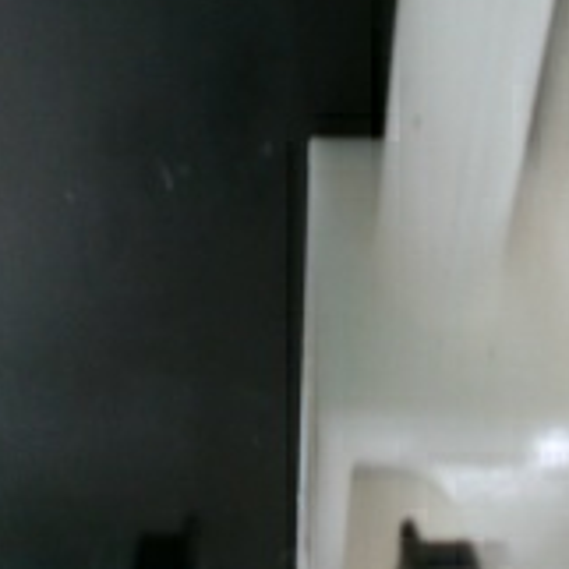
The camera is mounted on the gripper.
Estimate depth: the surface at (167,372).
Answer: about 100 millimetres
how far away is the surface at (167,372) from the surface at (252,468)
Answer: about 21 millimetres
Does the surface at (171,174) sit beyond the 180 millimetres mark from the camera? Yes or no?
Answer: no
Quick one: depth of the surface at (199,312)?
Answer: about 95 millimetres
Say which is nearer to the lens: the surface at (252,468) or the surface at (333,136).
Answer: the surface at (333,136)
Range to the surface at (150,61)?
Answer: about 77 millimetres
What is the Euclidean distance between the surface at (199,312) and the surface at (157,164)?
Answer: about 18 millimetres
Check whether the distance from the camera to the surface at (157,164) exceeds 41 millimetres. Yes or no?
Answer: yes
